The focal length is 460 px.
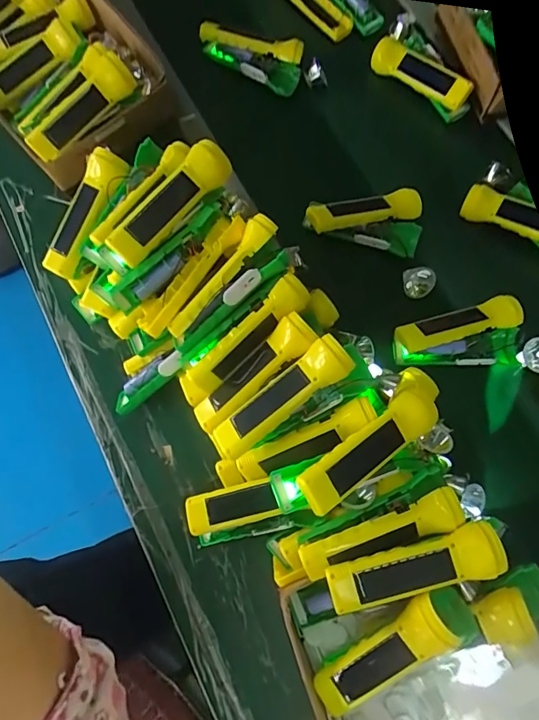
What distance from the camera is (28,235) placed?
701 millimetres

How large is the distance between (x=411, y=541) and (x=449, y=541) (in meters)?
0.036

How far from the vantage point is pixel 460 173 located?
0.834 m

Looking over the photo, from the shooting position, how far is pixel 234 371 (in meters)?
0.539

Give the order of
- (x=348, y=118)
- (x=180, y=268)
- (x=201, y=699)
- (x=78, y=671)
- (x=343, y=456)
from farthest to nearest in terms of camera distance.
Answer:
1. (x=348, y=118)
2. (x=201, y=699)
3. (x=180, y=268)
4. (x=343, y=456)
5. (x=78, y=671)

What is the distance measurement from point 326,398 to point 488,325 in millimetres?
291

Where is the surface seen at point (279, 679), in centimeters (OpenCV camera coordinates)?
(1.1, 36.3, 52.2)

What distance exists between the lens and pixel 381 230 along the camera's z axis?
68.9cm

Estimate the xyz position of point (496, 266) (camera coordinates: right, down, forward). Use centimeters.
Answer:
(37.9, -15.6, 76.6)

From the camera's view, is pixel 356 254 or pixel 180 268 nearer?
pixel 180 268

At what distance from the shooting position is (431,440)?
51.5 centimetres

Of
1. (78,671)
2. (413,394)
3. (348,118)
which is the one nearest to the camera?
(78,671)

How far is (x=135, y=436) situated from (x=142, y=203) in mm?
294

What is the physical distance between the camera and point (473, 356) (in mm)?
611

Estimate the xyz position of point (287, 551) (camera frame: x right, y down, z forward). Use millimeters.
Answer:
(20, 208, 499)

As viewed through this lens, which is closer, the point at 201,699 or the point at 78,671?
the point at 78,671

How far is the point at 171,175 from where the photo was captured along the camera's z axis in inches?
21.40

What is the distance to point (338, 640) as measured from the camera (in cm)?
50.5

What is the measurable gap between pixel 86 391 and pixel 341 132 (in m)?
0.733

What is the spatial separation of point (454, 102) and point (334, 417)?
2.023ft

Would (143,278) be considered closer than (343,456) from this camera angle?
No

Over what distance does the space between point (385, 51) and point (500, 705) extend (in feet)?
3.211

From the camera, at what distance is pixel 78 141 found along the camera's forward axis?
2.190ft
